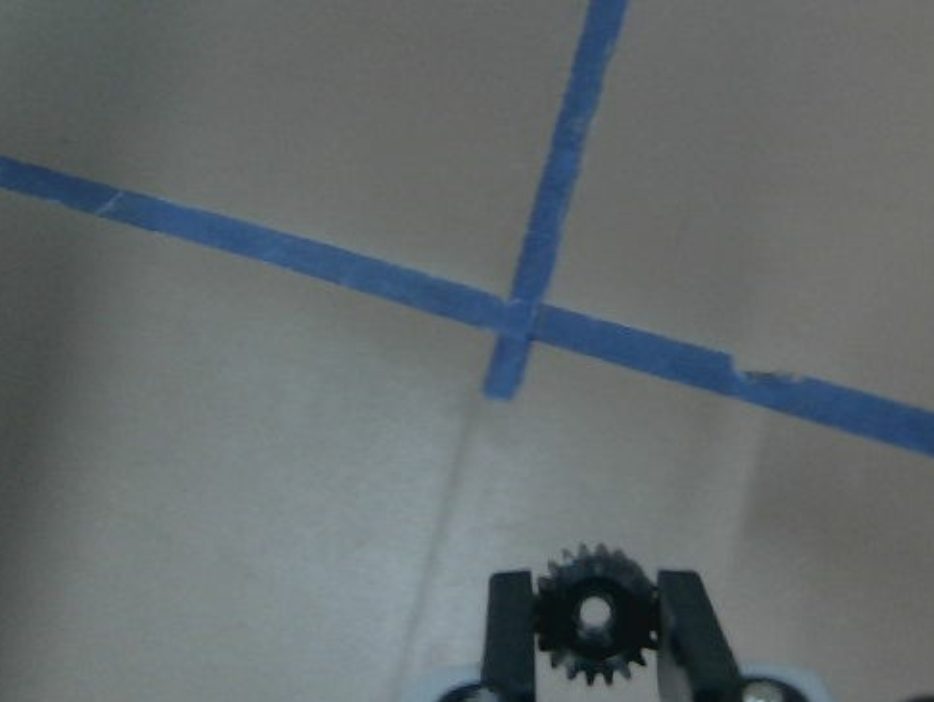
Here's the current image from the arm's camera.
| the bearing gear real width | 1.9 cm |
